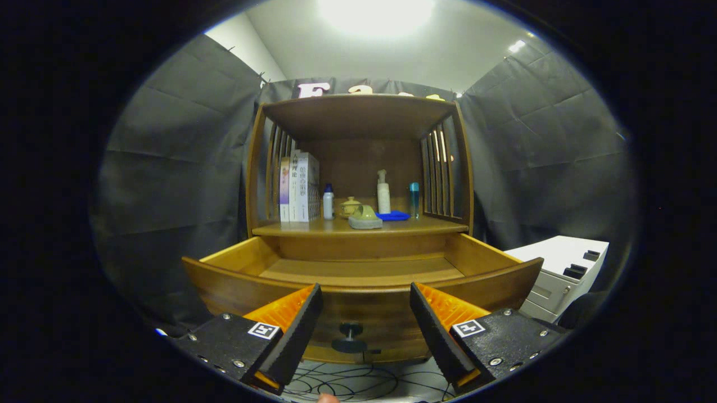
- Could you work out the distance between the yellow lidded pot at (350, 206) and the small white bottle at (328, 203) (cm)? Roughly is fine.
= 7
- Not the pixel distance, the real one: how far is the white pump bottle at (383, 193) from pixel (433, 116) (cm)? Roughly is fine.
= 35
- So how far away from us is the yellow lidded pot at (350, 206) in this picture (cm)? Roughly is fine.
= 60
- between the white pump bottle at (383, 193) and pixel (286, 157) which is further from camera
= white pump bottle at (383, 193)
